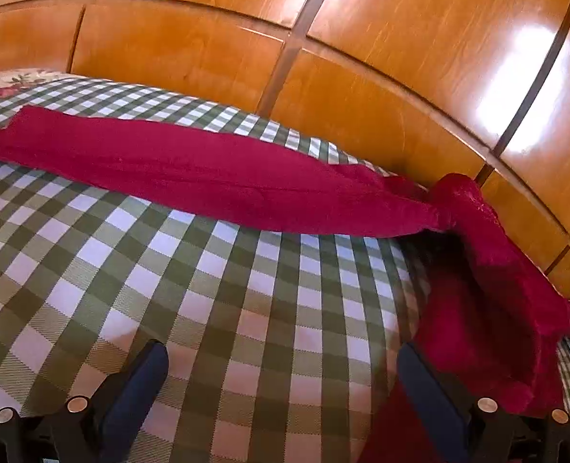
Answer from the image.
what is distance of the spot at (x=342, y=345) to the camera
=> ~15.3 centimetres
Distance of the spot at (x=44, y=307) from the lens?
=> ~9.7 centimetres
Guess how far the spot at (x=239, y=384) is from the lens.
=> ~11.6 centimetres
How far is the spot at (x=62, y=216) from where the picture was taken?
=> ~13.9 centimetres
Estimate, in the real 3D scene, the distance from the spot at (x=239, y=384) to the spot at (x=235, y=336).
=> ~2.5 centimetres
